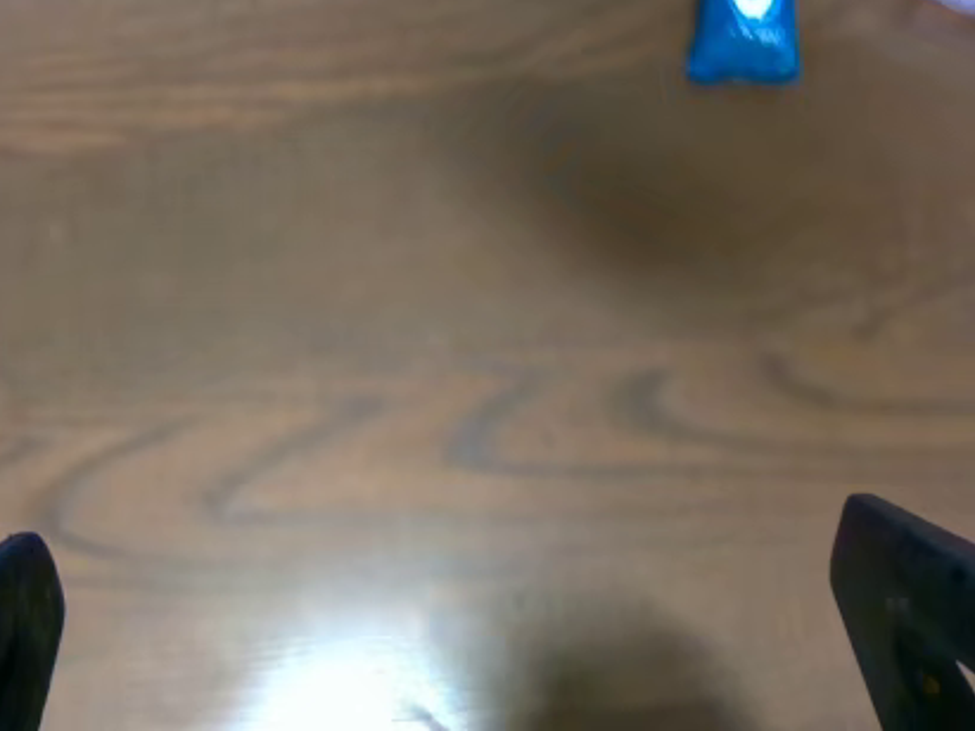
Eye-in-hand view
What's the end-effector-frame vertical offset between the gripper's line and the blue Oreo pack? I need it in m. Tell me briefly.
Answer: Shift 0.031 metres up to line up.
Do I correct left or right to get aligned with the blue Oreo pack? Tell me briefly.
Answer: Hmm, right.
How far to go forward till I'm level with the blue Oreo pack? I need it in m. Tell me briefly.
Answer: Around 0.376 metres forward.
